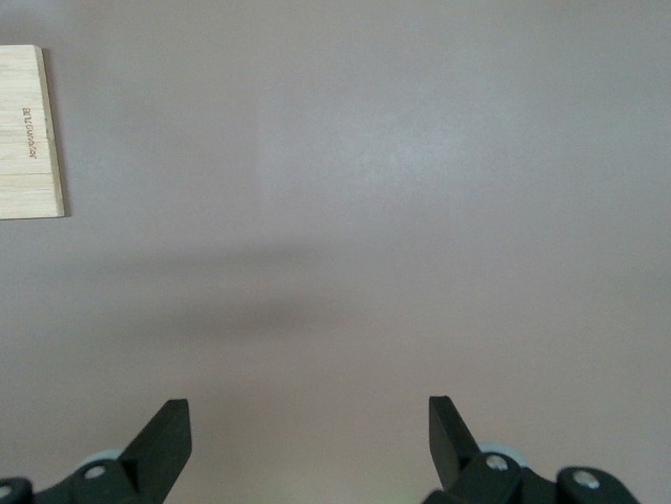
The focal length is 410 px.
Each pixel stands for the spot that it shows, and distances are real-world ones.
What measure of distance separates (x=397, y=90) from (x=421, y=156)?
102mm

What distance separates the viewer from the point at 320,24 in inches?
22.54

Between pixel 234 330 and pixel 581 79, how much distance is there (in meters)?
0.65

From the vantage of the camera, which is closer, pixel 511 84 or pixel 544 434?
pixel 511 84

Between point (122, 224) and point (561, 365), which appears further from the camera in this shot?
point (561, 365)

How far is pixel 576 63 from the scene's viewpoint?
1.922 feet

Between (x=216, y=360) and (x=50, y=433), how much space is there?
0.31m

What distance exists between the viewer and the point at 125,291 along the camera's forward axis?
2.066 ft

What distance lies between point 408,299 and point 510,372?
0.21 meters

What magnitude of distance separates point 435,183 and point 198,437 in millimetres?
562

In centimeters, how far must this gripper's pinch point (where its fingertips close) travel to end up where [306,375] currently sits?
51.2

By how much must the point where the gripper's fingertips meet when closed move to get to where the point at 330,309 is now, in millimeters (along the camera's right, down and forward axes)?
(0, 27, 476)

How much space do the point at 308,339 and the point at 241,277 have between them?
144 millimetres

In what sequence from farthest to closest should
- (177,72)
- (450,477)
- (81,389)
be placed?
(81,389) → (177,72) → (450,477)

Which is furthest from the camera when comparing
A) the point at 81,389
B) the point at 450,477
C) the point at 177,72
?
the point at 81,389

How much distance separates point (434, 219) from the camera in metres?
0.62

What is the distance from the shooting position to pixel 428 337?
649 mm

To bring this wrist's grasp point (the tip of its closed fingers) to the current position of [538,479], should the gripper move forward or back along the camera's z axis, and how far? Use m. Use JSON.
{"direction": "back", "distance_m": 0.059}

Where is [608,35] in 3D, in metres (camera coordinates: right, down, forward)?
(0.391, -0.315, 0.580)

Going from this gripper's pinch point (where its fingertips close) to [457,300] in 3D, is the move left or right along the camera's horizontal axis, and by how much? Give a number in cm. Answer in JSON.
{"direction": "right", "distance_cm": 20.0}

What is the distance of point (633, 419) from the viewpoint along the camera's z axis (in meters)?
0.68

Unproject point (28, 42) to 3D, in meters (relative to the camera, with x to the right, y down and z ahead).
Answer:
(-0.437, -0.298, 0.569)

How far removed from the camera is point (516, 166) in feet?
2.00

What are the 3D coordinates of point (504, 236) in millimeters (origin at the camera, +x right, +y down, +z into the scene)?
(258, -26, 626)

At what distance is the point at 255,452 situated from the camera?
2.219 ft

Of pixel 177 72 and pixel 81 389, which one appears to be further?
pixel 81 389

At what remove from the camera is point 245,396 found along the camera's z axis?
660 millimetres
